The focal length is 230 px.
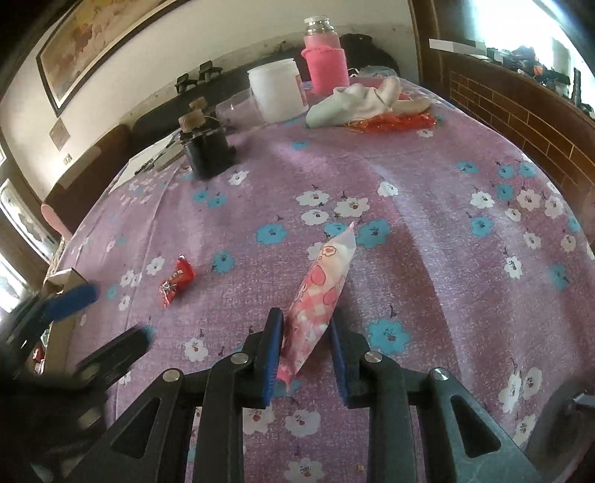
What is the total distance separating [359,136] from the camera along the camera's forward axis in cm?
23.0

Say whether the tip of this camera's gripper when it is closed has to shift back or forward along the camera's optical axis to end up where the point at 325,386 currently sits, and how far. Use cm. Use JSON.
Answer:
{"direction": "back", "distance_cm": 2.4}

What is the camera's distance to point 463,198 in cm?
15.6

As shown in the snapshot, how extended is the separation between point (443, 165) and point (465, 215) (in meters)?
0.07

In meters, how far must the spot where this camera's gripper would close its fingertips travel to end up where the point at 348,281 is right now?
0.04

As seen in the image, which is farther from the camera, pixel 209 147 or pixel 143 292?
pixel 209 147

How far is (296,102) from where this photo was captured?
315 mm

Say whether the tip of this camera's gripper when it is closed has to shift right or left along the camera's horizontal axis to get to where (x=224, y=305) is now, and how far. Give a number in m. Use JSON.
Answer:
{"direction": "left", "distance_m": 0.057}

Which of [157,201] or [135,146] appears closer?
[157,201]

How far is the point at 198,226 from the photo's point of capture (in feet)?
0.70

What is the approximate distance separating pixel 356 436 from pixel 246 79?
1.53m

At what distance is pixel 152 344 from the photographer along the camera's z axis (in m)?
0.14

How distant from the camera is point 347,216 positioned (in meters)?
0.17

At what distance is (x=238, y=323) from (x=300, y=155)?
177 mm

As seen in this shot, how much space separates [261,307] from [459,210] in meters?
0.17

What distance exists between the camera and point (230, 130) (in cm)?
35.0

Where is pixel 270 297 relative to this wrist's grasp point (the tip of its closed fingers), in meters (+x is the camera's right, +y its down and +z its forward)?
(-0.023, -0.009, 0.018)

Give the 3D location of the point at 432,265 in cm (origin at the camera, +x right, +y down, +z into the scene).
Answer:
(8.1, 0.6, 12.8)

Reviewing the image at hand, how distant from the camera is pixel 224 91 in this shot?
1.07 metres

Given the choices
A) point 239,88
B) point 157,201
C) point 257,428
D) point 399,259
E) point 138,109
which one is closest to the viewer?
point 257,428

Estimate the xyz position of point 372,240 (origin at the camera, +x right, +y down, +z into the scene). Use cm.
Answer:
(4.8, -1.1, 15.4)

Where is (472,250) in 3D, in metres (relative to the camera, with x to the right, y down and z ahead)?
(0.117, -0.003, 0.127)

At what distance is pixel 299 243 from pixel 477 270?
0.420 ft

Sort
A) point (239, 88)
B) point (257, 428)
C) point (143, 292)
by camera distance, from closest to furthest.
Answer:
point (257, 428), point (143, 292), point (239, 88)

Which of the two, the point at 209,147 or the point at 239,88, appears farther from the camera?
the point at 239,88

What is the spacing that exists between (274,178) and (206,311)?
0.477 ft

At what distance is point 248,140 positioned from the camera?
284mm
